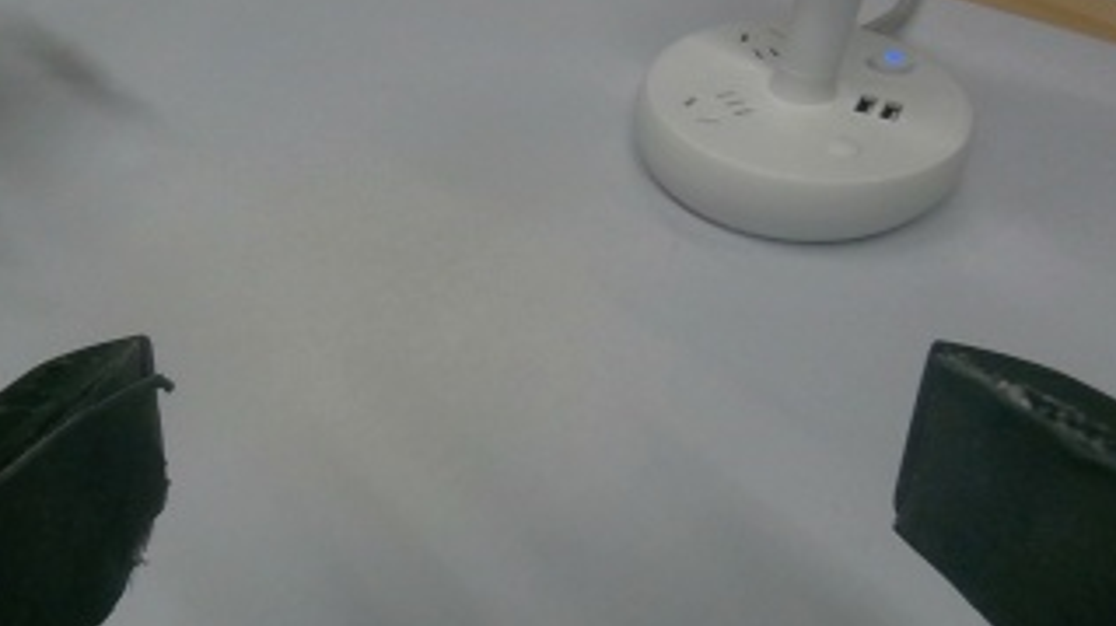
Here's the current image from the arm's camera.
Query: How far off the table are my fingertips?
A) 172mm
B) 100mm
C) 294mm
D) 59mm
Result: B)
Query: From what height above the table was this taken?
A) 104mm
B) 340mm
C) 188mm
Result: C)
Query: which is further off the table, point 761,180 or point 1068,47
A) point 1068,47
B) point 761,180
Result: B)
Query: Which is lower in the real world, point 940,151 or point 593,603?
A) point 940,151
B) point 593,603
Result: B)
